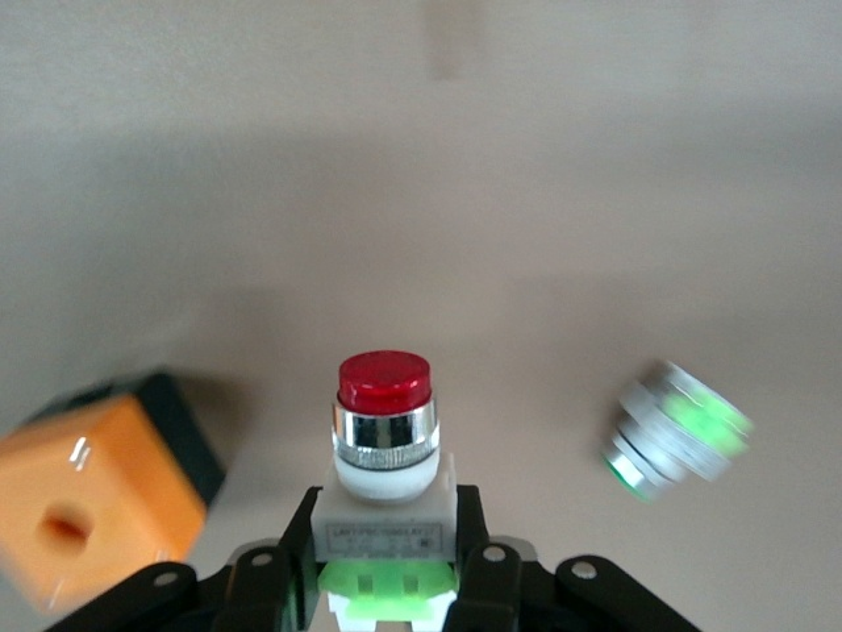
Measured across, the red button at <382, 382> comes to 0.023 m.
The depth of the orange block at <100, 503> is 0.216 m.
The red button at <382, 382> appears at a camera distance of 0.127 m.
